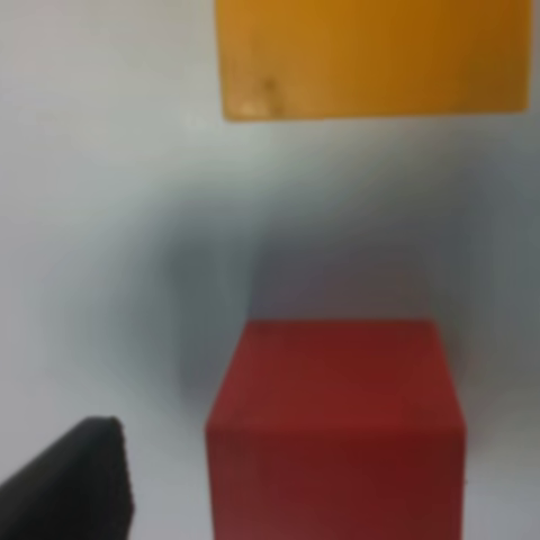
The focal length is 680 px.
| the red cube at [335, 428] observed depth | 10 cm. |
